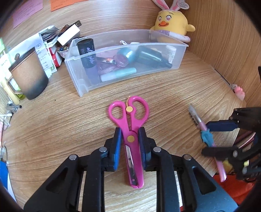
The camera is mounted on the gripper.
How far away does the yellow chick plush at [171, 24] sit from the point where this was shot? 25.4 cm
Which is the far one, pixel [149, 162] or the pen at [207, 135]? The pen at [207, 135]
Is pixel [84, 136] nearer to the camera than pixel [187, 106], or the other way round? Pixel [84, 136]
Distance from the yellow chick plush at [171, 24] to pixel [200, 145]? 38.4 cm
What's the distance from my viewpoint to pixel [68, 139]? 12.1 cm
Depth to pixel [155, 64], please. 19.8 cm
